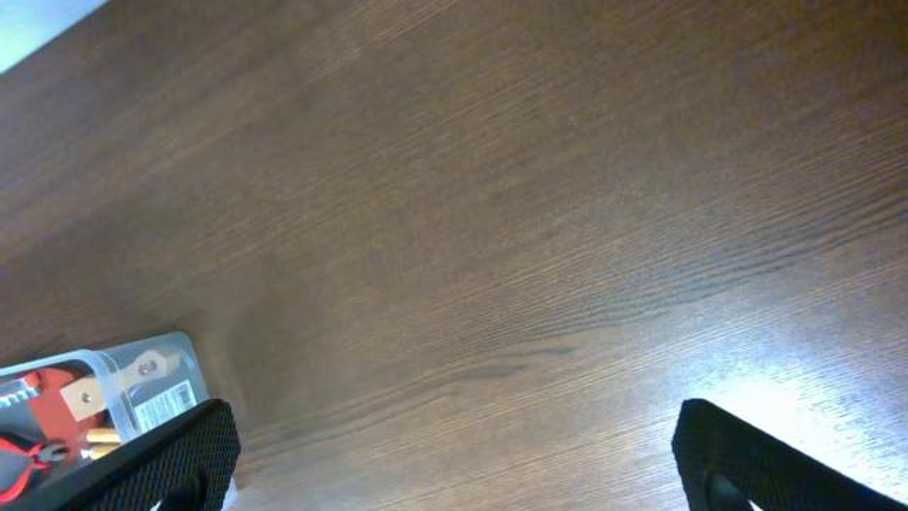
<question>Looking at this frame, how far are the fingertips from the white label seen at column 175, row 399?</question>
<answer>36.1 centimetres</answer>
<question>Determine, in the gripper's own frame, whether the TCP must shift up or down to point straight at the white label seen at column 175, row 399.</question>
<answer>down</answer>
